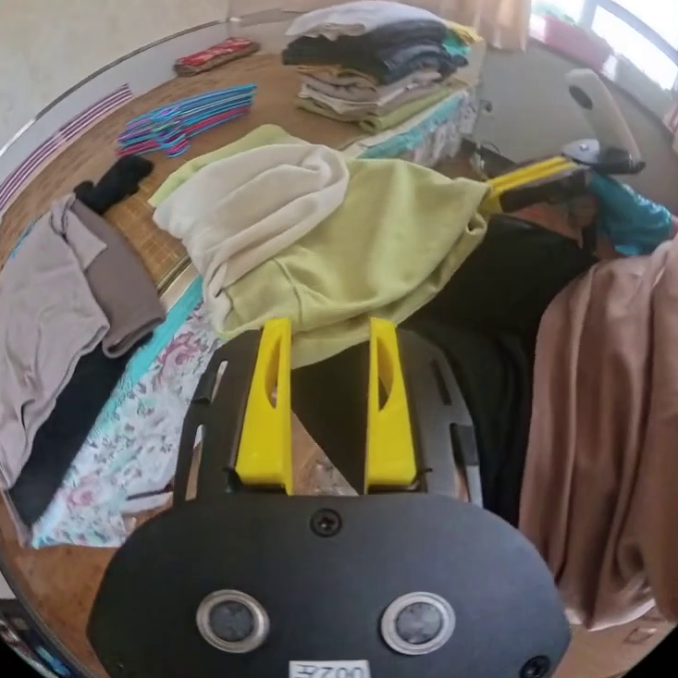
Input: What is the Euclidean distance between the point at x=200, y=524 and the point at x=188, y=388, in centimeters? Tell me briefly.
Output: From the point at x=200, y=524 to the point at x=188, y=388 it is 53.2 cm.
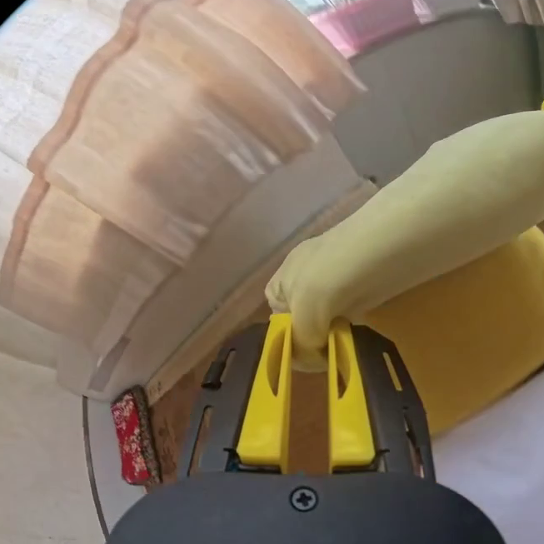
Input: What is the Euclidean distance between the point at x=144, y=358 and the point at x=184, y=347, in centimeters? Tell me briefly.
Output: From the point at x=144, y=358 to the point at x=184, y=347 it is 26.0 cm.
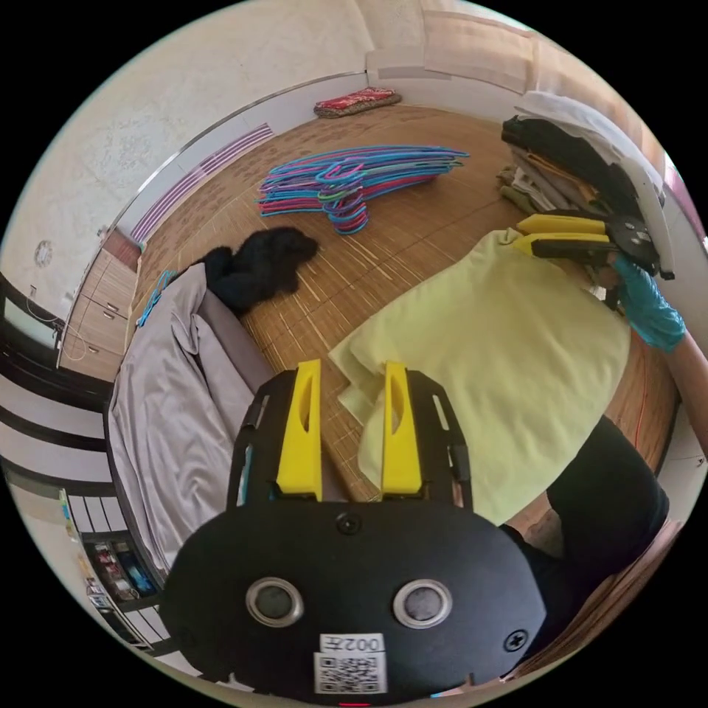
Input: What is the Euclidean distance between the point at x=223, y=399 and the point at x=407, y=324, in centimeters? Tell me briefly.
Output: From the point at x=223, y=399 to the point at x=407, y=324 it is 28.0 cm.
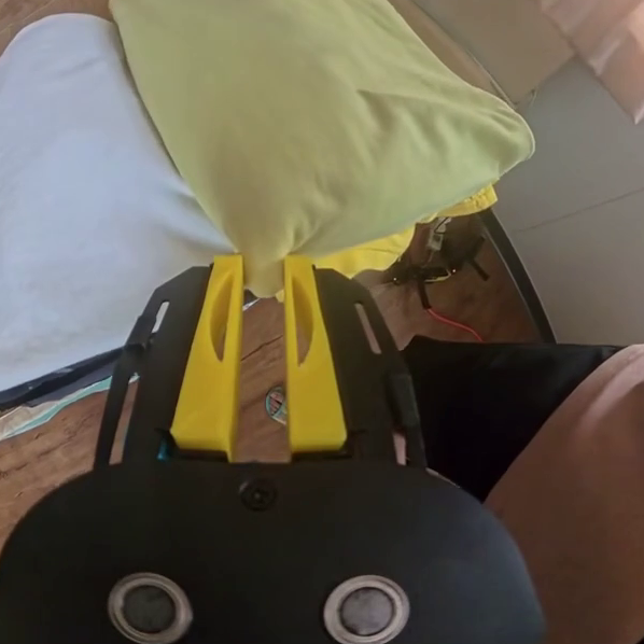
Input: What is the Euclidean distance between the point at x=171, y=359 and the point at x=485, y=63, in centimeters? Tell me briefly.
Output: From the point at x=171, y=359 to the point at x=485, y=63 it is 86.6 cm.
